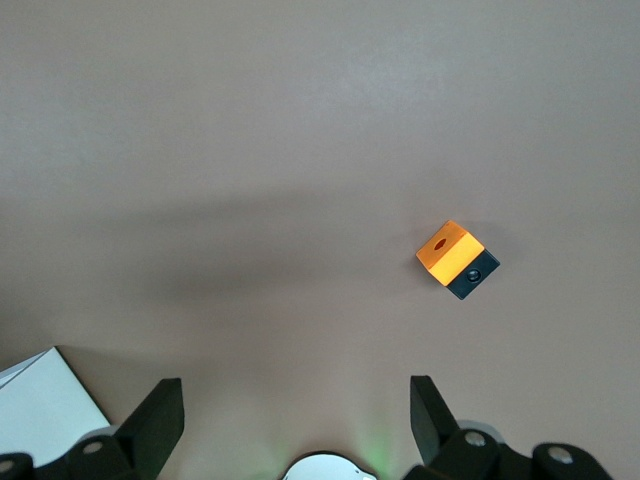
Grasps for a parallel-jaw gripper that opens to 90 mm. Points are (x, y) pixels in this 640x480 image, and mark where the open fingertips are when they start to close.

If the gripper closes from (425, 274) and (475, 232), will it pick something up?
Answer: Yes

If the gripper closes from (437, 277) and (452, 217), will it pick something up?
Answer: No

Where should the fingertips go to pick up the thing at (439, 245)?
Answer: [[434, 283], [481, 236]]

